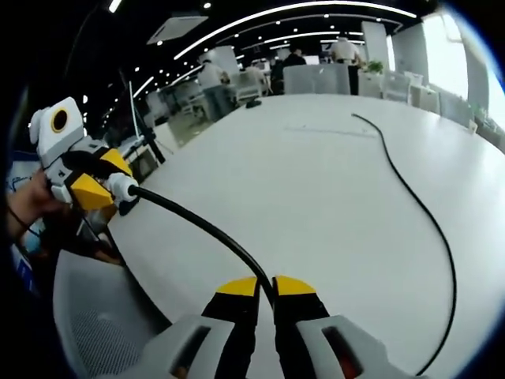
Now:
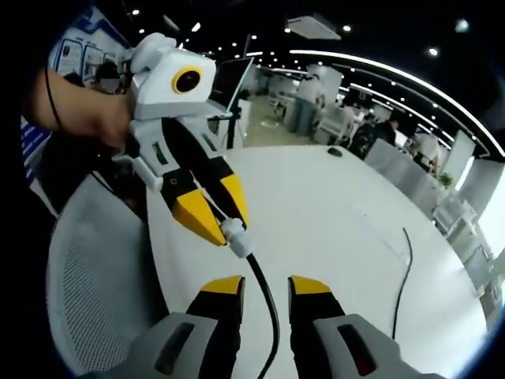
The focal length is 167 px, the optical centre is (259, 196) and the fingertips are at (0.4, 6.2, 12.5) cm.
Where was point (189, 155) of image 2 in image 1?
[80, 162]
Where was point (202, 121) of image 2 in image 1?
[87, 139]
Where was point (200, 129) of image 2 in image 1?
[86, 143]
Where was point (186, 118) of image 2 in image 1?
[76, 144]
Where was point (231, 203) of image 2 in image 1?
[110, 166]
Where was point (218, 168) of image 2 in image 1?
[98, 153]
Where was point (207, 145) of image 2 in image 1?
[91, 148]
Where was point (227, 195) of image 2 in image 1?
[107, 162]
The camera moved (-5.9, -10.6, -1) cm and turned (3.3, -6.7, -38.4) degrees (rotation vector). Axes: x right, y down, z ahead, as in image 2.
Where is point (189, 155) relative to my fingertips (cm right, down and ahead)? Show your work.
Same point in image 1: (80, 162)
Lens distortion: too large to triangulate
Depth by eye: about 14.0 cm
Right of the camera: about -6.4 cm
Down from the camera: about -3.8 cm
From the fingertips = (right, down, depth) - fingertips = (-6.4, -3.8, 14.0) - (0.4, 6.2, 12.5) = (-6.8, -10.0, 1.5) cm
Between the fingers? no
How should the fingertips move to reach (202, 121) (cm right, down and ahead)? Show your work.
Same point in image 1: (87, 139)
Lens distortion: too large to triangulate
Depth by eye: about 14.9 cm
Right of the camera: about -5.8 cm
Down from the camera: about -7.5 cm
From the fingertips = (right, down, depth) - fingertips = (-5.8, -7.5, 14.9) - (0.4, 6.2, 12.5) = (-6.2, -13.7, 2.4) cm
Between the fingers? no
